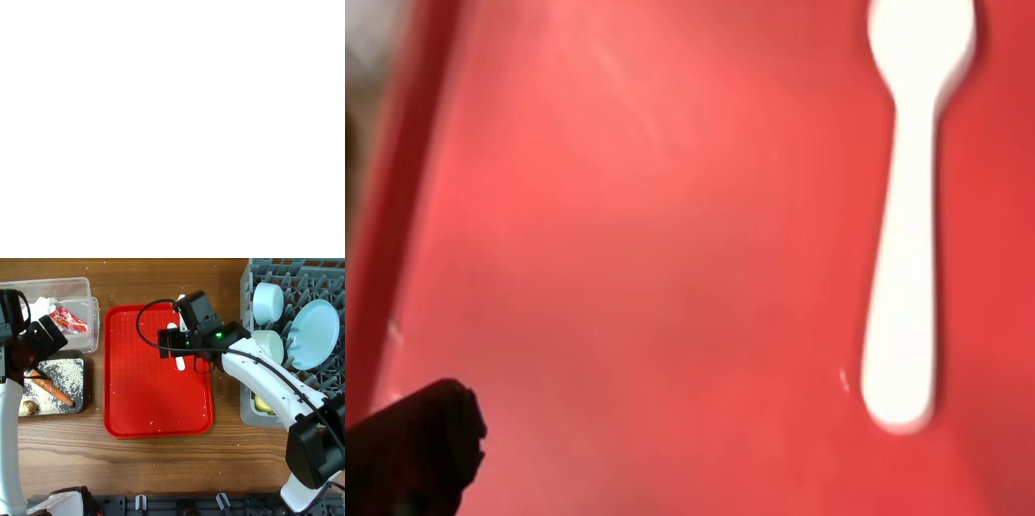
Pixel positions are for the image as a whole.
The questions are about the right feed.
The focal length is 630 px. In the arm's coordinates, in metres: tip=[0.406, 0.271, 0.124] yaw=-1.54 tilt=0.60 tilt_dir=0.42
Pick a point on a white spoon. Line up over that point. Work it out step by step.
White spoon: pixel (915, 203)
Spot straight below the gripper: (863, 330)
Offset right in the image ≈ 0.017 m
Offset up in the image ≈ 0.041 m
Image right, in the arm's axes = (cos(yaw), sin(yaw)) = (cos(-1.54), sin(-1.54)) = (0.031, -1.000)
Image up, in the arm's axes = (-sin(yaw), cos(yaw)) = (1.000, 0.031)
Move = offset right × image right + offset up × image up = 0.017 × (0.031, -1.000) + 0.041 × (1.000, 0.031) = (0.042, -0.016) m
Target = tip + move = (0.406, 0.271) + (0.042, -0.016) = (0.448, 0.255) m
Length of the move = √(0.042² + (-0.016)²) = 0.045 m
Lined up before moving (within 0.02 m)? 0.045 ≥ 0.02, so no
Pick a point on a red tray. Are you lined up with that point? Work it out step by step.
Red tray: pixel (604, 183)
Spot straight below the gripper: (863, 330)
Offset right in the image ≈ -0.098 m
Offset up in the image ≈ 0.052 m
Image right, in the arm's axes = (cos(yaw), sin(yaw)) = (cos(-1.54), sin(-1.54)) = (0.031, -1.000)
Image up, in the arm's axes = (-sin(yaw), cos(yaw)) = (1.000, 0.031)
Move = offset right × image right + offset up × image up = -0.098 × (0.031, -1.000) + 0.052 × (1.000, 0.031) = (0.049, 0.100) m
Target = tip + move = (0.406, 0.271) + (0.049, 0.100) = (0.455, 0.371) m
Length of the move = √(0.049² + 0.100²) = 0.111 m
Lined up (within 0.02 m)? 0.111 ≥ 0.02, so no
